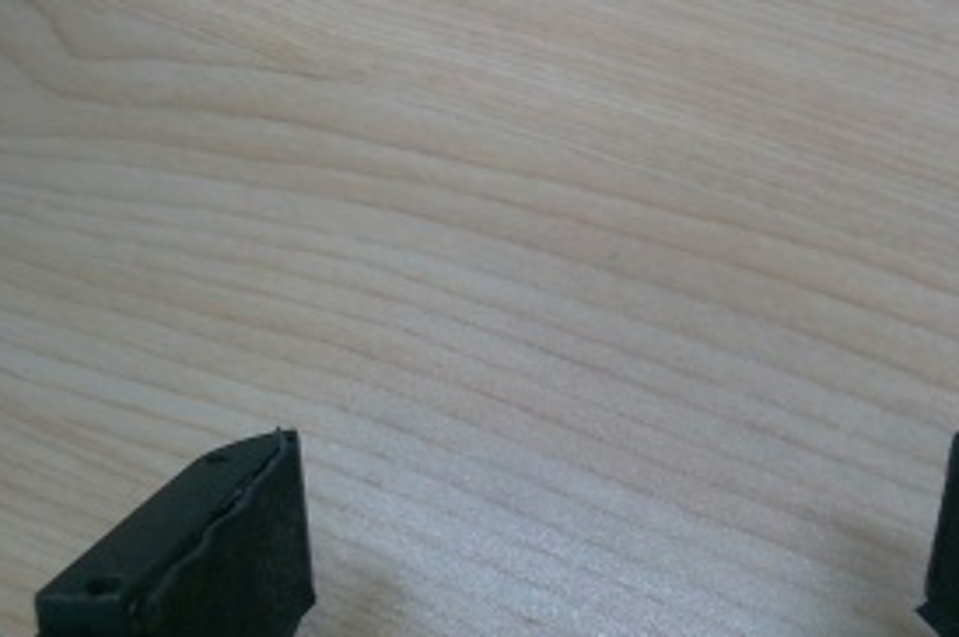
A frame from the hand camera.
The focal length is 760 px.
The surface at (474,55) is 0 mm above the work surface.
